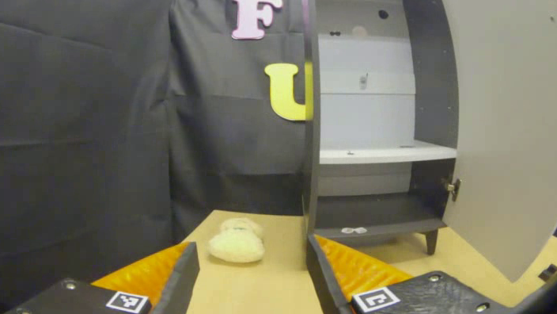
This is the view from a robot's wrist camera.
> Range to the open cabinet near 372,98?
79.3 centimetres.
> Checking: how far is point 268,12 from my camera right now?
133.3 centimetres.
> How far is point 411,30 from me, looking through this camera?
71.1 centimetres.
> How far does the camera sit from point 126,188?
103.1 centimetres.
